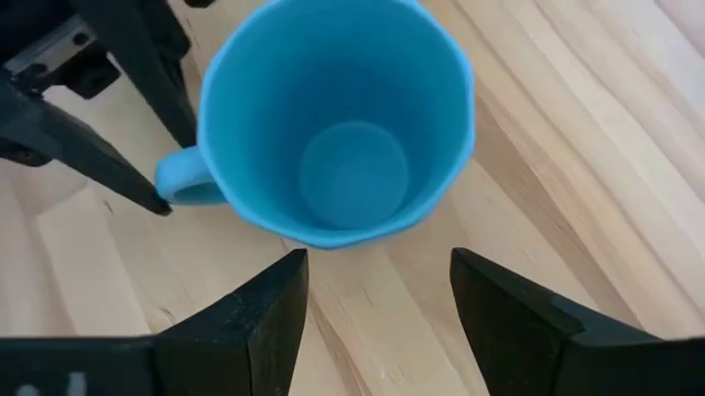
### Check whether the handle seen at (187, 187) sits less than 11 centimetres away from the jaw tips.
Yes.

